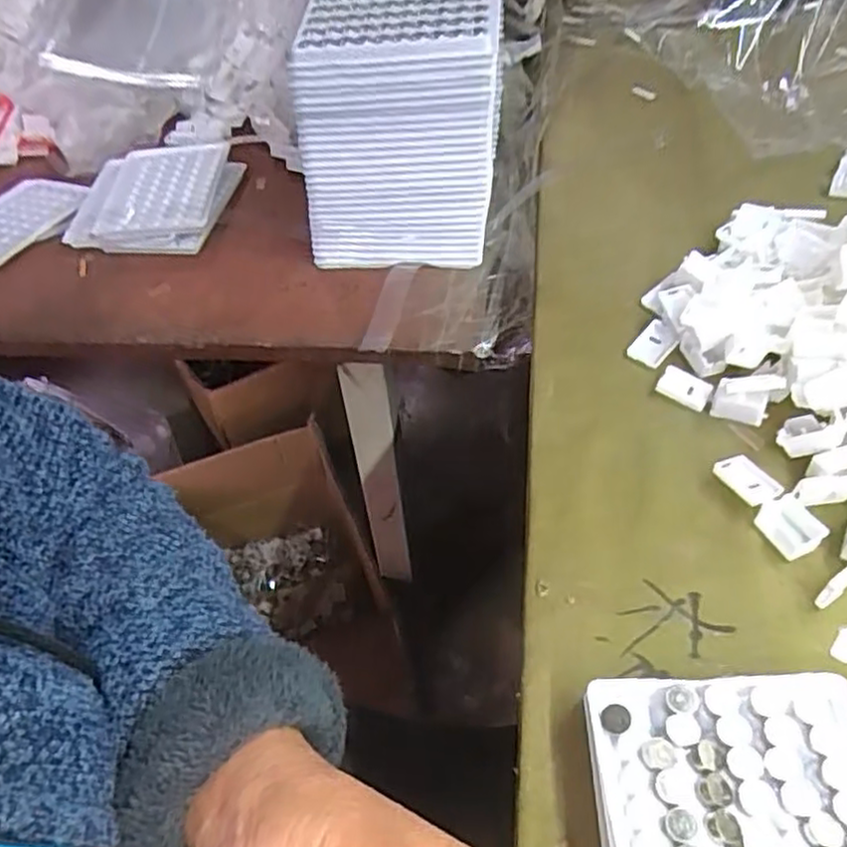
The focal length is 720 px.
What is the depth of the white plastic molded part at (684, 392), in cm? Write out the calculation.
Edges: (658, 378), (708, 402)
True size ≈ 2.9 cm
Size in pixels = √((708 - 658)² + (402 - 378)²) = 55 px
Depth = focal length · true size / size in pixels = 720 · 2.9 / 55 = 38.0 cm
